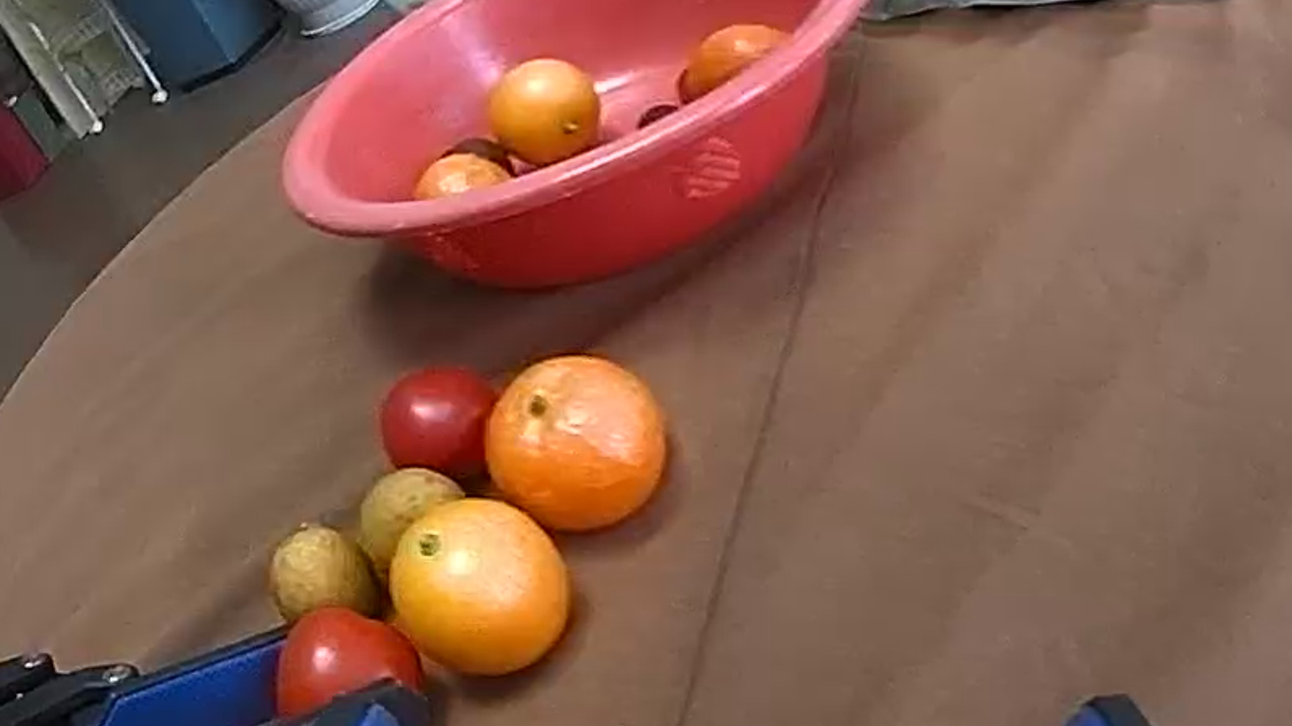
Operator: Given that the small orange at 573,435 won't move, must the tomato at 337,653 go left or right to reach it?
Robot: Right
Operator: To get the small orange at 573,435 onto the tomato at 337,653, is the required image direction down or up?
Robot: Down
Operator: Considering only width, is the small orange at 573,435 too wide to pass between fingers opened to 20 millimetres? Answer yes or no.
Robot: Yes
